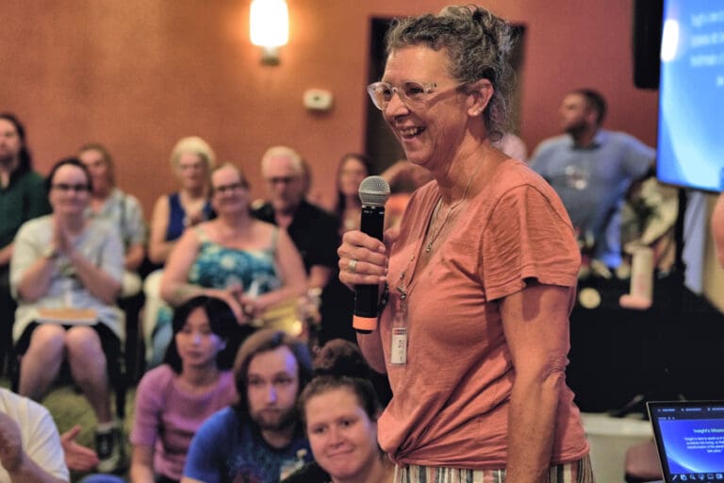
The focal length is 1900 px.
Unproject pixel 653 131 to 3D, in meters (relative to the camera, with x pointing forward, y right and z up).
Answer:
(12.32, 1.90, 0.71)

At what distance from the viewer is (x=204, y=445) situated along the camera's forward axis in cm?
629

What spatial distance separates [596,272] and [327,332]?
2.47 metres

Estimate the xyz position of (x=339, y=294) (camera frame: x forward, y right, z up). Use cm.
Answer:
(668, -8, -19)

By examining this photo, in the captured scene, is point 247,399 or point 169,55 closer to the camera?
point 247,399

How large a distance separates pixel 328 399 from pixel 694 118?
147 cm

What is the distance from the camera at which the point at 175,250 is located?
8.10 metres

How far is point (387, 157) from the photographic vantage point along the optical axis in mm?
13214

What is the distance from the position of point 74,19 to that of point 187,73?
3032 mm

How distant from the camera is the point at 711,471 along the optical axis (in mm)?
4027

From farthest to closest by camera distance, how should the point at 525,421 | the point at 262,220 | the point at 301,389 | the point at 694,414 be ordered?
the point at 262,220, the point at 301,389, the point at 694,414, the point at 525,421

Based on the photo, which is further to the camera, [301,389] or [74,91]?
[74,91]

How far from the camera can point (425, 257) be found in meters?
3.18

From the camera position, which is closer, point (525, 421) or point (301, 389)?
point (525, 421)

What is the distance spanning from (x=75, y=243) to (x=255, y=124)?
382cm

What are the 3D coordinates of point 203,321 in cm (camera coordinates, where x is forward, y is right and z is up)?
(705, -59, -30)

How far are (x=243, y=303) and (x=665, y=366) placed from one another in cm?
181

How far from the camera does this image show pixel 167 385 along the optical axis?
682 centimetres

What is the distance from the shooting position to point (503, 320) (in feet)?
9.48

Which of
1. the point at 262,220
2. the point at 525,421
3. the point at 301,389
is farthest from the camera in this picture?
the point at 262,220

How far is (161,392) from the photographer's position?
22.2 feet

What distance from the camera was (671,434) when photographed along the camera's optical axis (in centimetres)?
405

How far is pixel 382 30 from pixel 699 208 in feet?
9.98
